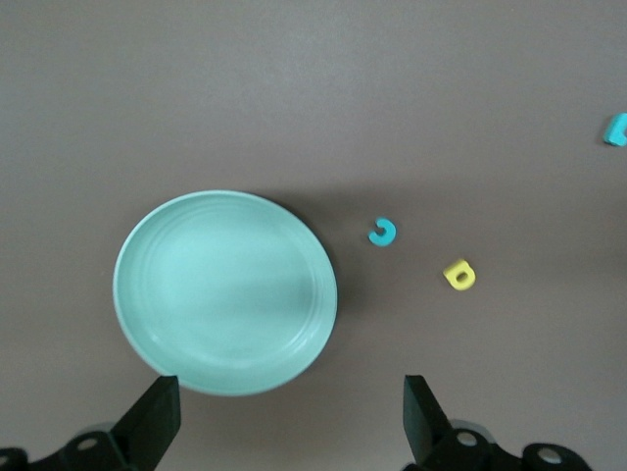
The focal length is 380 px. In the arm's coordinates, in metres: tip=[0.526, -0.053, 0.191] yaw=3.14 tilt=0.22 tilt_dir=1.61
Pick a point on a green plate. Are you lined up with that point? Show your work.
Green plate: at (226, 291)
Spot straight below the gripper: (302, 246)
Offset right in the picture ~ -0.072 m
Offset up in the picture ~ -0.045 m
Picture right, in the arm's axes = (cos(yaw), sin(yaw)) = (cos(3.14), sin(3.14)) = (-1.000, 0.002)
Picture up, in the arm's axes = (-sin(yaw), cos(yaw)) = (-0.002, -1.000)
Move = offset right * picture right + offset up * picture up = -0.072 * (-1.000, 0.002) + (-0.045) * (-0.002, -1.000) = (0.072, 0.045) m
Goal = tip + move = (0.526, -0.053) + (0.072, 0.045) = (0.598, -0.008) m
Distance to move = sqrt(0.072**2 + 0.045**2) = 0.085 m
Lined up (within 0.02 m)? 0.085 >= 0.02, so no
